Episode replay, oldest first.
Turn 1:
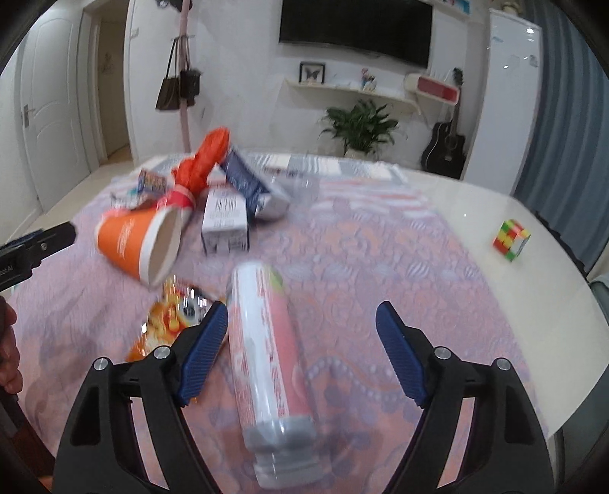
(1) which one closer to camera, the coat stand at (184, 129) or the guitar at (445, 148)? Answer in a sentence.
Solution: Between the coat stand at (184, 129) and the guitar at (445, 148), the lens is nearest to the coat stand.
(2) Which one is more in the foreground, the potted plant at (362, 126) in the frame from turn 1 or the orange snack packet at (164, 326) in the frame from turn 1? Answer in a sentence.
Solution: Weighing the potted plant at (362, 126) in the frame from turn 1 against the orange snack packet at (164, 326) in the frame from turn 1 for camera distance, the nearer is the orange snack packet.
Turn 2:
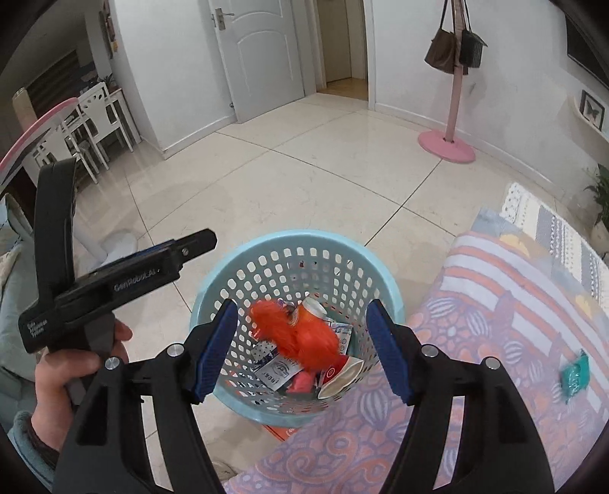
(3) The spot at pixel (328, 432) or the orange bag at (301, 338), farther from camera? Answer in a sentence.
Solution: Between the spot at pixel (328, 432) and the orange bag at (301, 338), the greater distance from the camera belongs to the orange bag at (301, 338).
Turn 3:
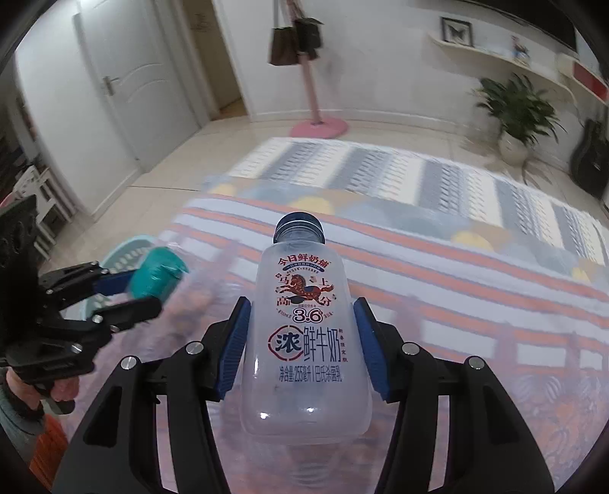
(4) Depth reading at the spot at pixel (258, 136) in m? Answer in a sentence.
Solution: The distance between the camera and the spot at pixel (258, 136) comes out to 1.51 m.
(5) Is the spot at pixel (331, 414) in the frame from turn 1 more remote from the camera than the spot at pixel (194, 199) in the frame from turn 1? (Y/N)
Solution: N
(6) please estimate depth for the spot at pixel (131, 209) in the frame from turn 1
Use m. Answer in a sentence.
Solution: The depth of the spot at pixel (131, 209) in the frame from turn 1 is 0.26 m.
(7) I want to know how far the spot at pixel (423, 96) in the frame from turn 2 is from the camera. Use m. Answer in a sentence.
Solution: The distance from the camera to the spot at pixel (423, 96) in the frame from turn 2 is 1.18 m.
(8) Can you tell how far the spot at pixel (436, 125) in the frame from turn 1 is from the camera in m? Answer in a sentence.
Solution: Relative to the camera, the spot at pixel (436, 125) in the frame from turn 1 sits at a depth of 1.50 m.
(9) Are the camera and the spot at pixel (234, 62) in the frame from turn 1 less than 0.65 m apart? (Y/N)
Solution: N
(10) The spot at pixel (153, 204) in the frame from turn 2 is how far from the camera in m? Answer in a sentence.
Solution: The spot at pixel (153, 204) in the frame from turn 2 sits 1.08 m from the camera.
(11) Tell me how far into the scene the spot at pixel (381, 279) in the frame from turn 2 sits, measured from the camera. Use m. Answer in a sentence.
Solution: The z-distance from the camera to the spot at pixel (381, 279) in the frame from turn 2 is 0.29 m.
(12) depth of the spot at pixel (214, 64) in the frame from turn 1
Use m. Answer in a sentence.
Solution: The range from the camera to the spot at pixel (214, 64) in the frame from turn 1 is 1.22 m.
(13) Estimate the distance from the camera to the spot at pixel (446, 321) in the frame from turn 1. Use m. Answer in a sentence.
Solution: The distance between the lens and the spot at pixel (446, 321) in the frame from turn 1 is 0.21 m.
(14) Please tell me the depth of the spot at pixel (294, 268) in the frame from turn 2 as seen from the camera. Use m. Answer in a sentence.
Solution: Along the camera's viewing axis, the spot at pixel (294, 268) in the frame from turn 2 is 0.40 m out.
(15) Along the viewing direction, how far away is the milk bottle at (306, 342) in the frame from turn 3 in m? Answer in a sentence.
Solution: Relative to the camera, the milk bottle at (306, 342) in the frame from turn 3 sits at a depth of 0.09 m.
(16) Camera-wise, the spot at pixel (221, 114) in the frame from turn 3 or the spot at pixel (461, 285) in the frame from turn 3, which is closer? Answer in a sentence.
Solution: Between the spot at pixel (221, 114) in the frame from turn 3 and the spot at pixel (461, 285) in the frame from turn 3, the one more in the foreground is the spot at pixel (461, 285) in the frame from turn 3.
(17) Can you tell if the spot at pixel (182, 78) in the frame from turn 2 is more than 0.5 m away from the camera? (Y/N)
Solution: Y
